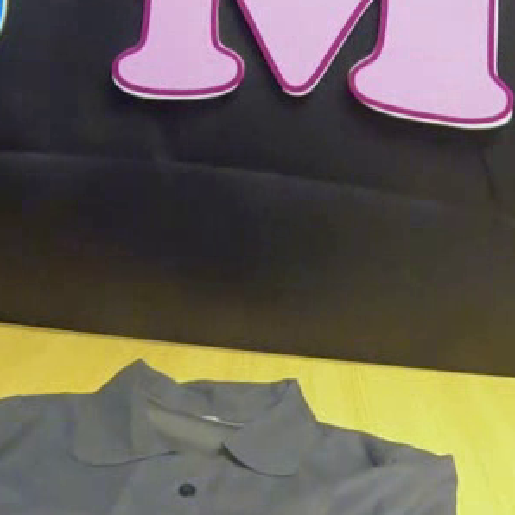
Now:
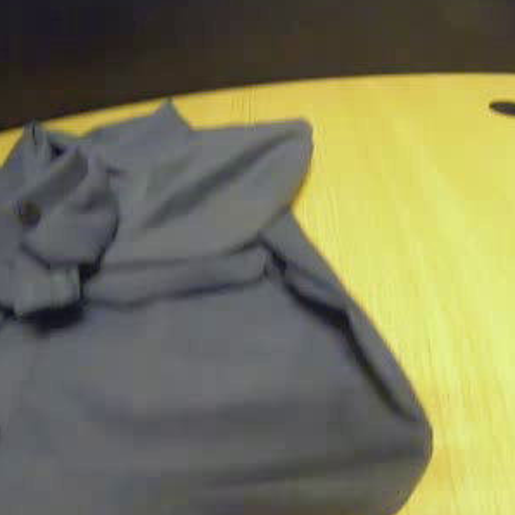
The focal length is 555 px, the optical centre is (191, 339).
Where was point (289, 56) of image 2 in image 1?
[412, 339]
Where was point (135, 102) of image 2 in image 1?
[238, 353]
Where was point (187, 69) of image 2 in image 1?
[304, 332]
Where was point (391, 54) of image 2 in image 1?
[504, 355]
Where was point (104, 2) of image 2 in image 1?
[259, 236]
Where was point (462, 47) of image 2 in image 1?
out of view
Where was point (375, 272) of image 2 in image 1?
out of view
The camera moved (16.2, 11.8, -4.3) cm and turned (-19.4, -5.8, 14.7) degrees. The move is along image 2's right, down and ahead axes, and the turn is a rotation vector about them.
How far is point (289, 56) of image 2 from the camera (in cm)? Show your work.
Match in image 1: (412, 339)
Lens distortion: too large to triangulate
Depth: about 57.6 cm
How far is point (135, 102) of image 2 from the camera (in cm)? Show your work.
Match in image 1: (238, 353)
Lens distortion: too large to triangulate
Depth: about 65.5 cm
